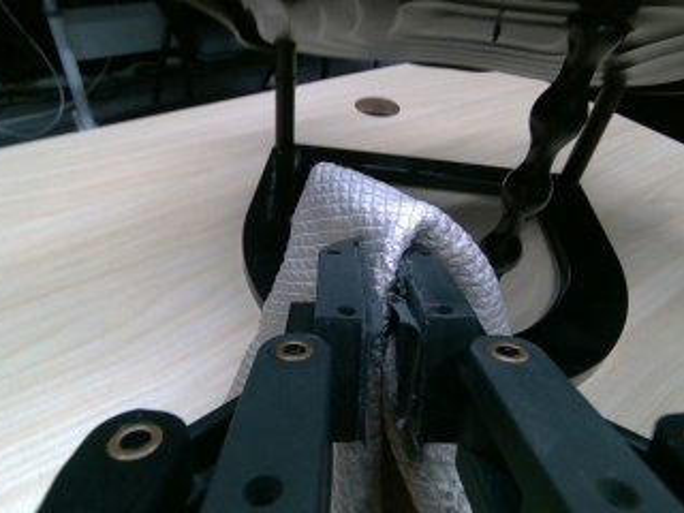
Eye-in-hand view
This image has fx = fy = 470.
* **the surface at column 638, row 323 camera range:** 30.7 cm.
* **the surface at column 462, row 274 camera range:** 12.6 cm.
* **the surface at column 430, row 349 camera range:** 7.8 cm.
